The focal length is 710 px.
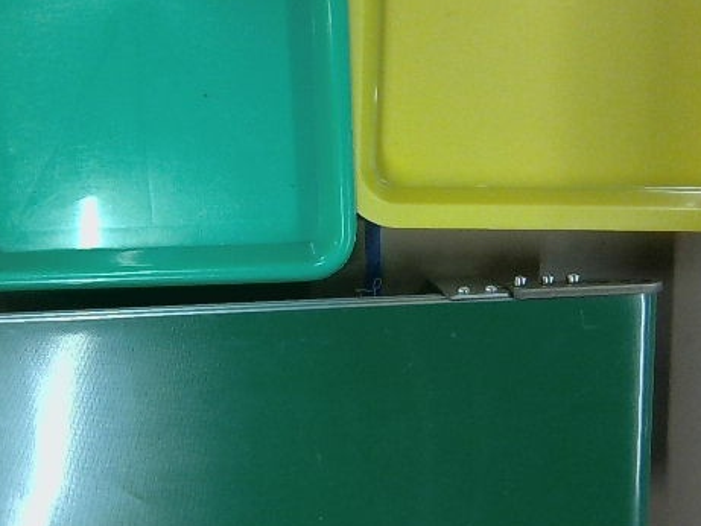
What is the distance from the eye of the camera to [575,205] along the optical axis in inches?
16.65

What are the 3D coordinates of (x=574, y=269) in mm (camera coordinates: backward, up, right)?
(-456, -5, 140)

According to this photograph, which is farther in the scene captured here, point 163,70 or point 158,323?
point 163,70

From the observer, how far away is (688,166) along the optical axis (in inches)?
17.60

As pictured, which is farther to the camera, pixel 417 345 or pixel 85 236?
pixel 85 236

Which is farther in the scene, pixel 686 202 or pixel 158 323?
pixel 686 202

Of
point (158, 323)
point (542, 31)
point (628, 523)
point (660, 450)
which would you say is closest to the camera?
point (158, 323)

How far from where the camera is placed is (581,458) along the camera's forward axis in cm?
40.0

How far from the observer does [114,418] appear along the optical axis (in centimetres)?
38.8

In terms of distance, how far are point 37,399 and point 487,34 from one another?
33.6cm

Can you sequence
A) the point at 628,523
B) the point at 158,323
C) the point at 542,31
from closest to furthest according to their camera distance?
the point at 158,323 → the point at 628,523 → the point at 542,31

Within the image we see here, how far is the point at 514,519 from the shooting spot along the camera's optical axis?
15.82 inches

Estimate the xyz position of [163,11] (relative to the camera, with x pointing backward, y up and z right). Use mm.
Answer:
(-421, 149, -111)

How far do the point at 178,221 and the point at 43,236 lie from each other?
8.7 cm

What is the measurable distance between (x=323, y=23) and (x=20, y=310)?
0.261 m

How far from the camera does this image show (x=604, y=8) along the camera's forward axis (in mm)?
433

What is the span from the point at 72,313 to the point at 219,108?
0.150 metres

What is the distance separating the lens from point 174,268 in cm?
42.0

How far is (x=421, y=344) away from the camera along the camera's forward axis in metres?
0.387

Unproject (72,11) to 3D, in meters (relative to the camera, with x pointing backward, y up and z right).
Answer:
(-0.420, 0.150, -0.165)

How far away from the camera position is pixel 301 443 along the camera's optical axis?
1.287 feet

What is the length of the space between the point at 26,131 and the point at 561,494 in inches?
15.10

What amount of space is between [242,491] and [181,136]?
0.215 m
